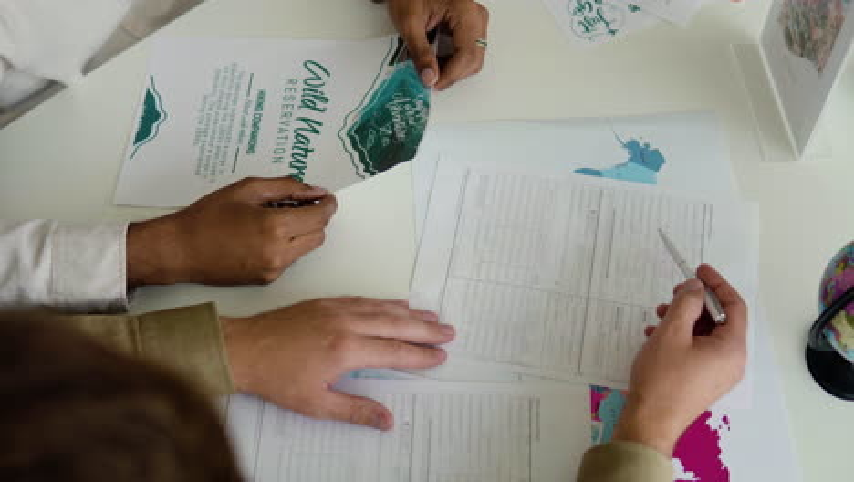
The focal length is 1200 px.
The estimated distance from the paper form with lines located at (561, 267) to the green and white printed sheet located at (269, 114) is 307mm.
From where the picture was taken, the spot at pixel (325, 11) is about 1175mm away.
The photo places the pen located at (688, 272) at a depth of 973mm.
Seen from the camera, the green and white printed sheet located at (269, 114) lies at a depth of 1103mm.
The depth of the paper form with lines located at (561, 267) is 1011mm.
